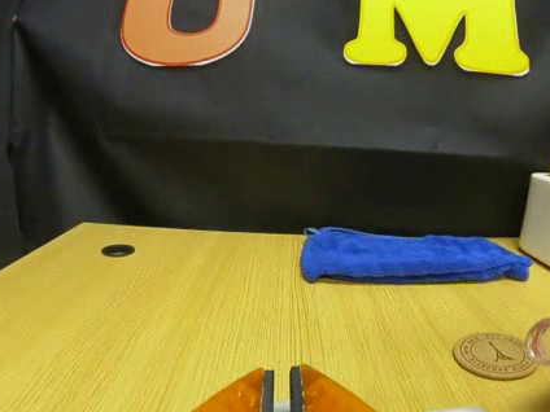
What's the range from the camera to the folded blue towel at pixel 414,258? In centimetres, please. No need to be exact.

About 55 cm

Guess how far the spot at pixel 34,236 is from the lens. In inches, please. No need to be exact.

About 32 in

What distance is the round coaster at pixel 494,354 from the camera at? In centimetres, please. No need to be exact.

About 34 cm

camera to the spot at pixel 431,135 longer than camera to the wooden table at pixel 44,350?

Yes

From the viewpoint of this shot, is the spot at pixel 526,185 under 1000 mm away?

Yes

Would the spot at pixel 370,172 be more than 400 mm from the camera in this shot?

Yes

